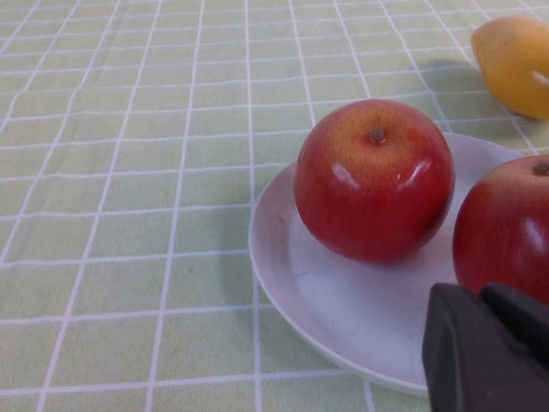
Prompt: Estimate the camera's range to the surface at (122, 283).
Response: 28.4 cm

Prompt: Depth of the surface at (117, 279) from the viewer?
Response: 28.6 cm

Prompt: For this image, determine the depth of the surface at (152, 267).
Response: 29.1 cm

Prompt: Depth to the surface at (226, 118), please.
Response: 40.4 cm

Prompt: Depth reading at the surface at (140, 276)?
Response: 28.7 cm

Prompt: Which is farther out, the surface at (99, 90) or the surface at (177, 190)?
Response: the surface at (99, 90)

